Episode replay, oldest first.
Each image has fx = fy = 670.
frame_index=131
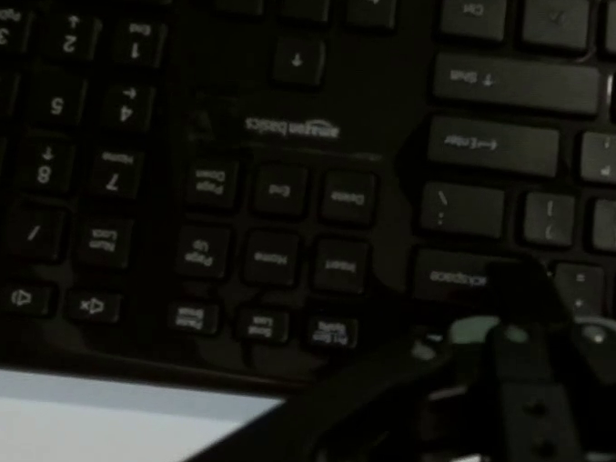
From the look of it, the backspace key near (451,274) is 7.0 inches from the camera.
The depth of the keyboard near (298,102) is 7.5 inches.
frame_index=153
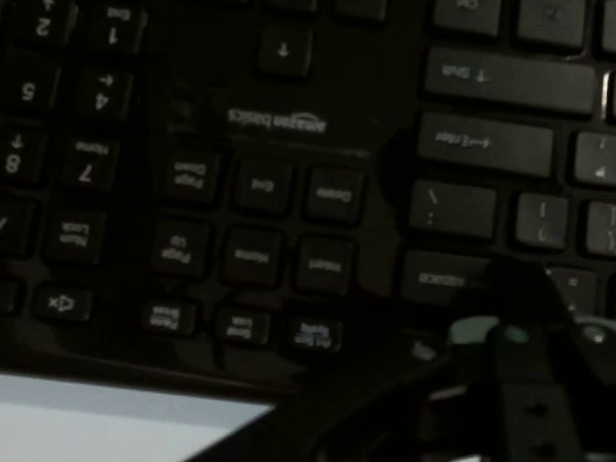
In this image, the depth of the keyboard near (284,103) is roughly 7.2 inches.
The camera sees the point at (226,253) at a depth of 6.9 inches.
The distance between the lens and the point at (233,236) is 7.0 inches.
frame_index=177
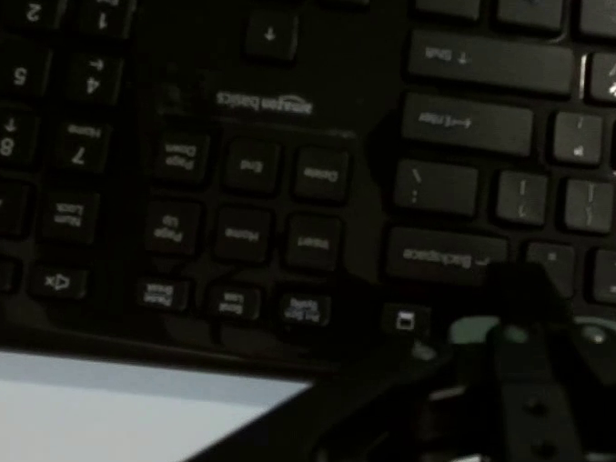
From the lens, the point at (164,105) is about 7.5 inches away.
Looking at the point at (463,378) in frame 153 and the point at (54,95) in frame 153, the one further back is the point at (54,95) in frame 153.
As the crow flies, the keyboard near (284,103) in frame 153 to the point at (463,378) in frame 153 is 3.7 inches.
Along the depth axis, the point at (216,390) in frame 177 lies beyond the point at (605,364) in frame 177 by 3.6 inches.
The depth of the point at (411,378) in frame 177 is 4.4 inches.
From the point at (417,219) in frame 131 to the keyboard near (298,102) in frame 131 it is 1.9 inches.
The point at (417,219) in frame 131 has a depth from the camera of 7.1 inches.
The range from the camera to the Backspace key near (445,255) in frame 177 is 7.0 inches.
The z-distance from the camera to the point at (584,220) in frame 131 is 7.0 inches.
